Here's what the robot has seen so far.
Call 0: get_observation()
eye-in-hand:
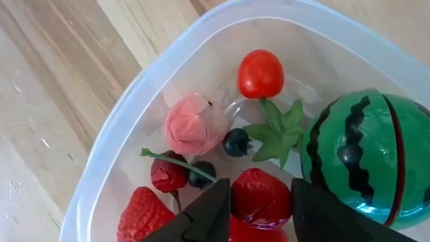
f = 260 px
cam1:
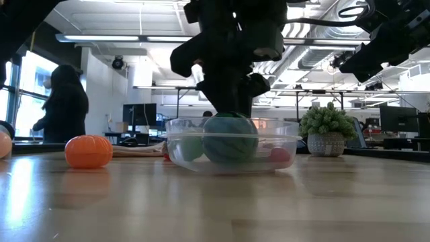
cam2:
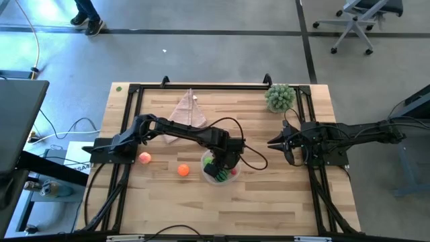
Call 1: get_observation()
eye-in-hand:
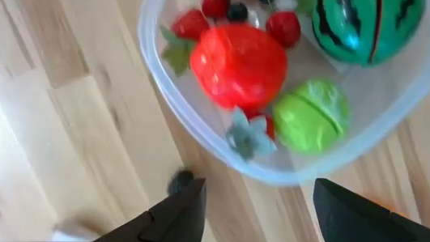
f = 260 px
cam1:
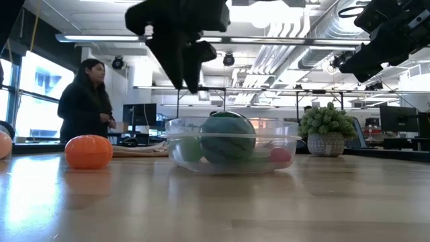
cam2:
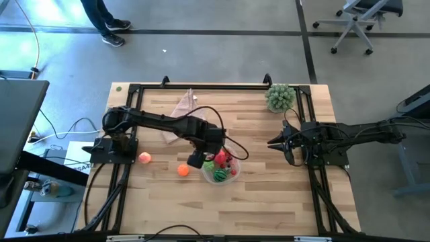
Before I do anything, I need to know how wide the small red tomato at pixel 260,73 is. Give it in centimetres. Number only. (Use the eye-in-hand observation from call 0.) 2.4
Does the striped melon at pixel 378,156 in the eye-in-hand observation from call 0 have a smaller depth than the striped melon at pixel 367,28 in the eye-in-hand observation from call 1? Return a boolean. True
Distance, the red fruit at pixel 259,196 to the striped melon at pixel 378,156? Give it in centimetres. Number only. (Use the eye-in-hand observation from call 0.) 4.6
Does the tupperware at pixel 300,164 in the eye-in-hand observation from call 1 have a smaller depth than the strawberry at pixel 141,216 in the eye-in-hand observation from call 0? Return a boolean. False
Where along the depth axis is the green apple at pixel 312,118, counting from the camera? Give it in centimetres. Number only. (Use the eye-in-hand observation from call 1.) 17.2
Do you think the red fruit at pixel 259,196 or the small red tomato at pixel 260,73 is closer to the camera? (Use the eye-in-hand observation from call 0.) red fruit
